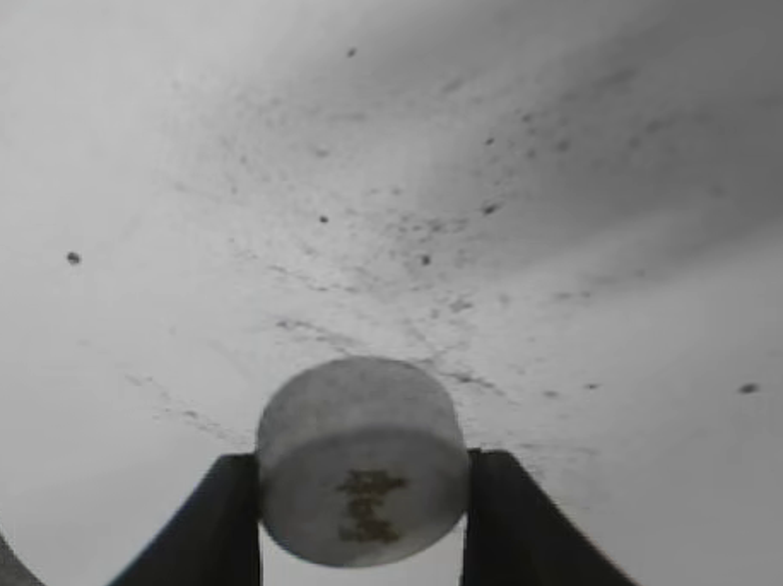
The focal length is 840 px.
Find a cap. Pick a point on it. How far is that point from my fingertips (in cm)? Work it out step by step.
Where the fingertips would meet: pixel (367, 516), depth ≈ 12.1 cm
Cap: pixel (363, 463), depth ≈ 11.3 cm
Ahead = object depth - fingertip depth = 11.3 - 12.1 = -0.8 cm
Right of the fingertips ≈ 0.0 cm
Down from the fingertips ≈ -0.9 cm
Distance = sqrt(ahead^2 + right^2 + down^2) = sqrt((-0.8)^2 + 0.0^2 + (-0.9)^2) = 1.2 cm
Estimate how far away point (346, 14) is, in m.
0.142
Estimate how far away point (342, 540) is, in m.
0.117
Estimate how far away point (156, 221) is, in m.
0.168
